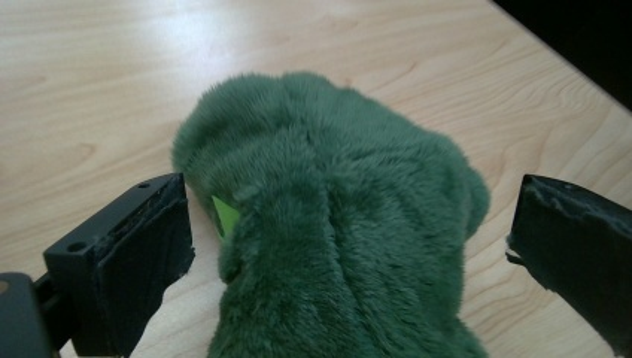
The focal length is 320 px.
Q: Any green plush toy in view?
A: yes
